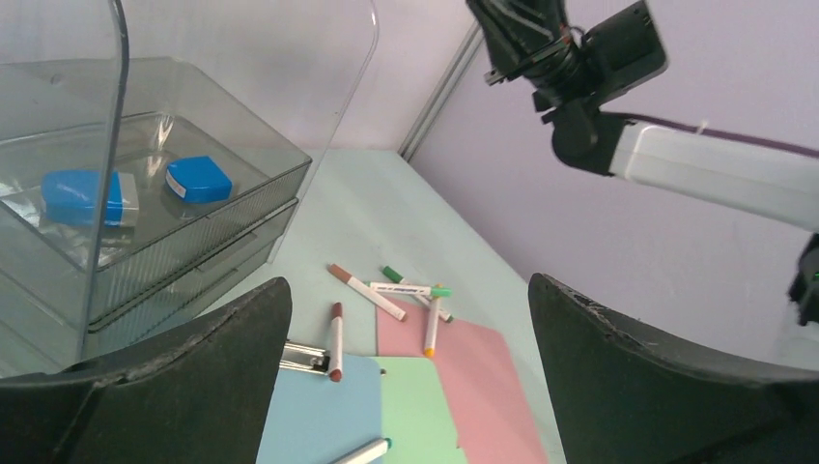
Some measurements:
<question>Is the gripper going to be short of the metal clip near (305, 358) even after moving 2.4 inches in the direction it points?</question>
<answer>Yes</answer>
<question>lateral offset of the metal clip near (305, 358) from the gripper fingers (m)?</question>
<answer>0.105 meters to the left</answer>
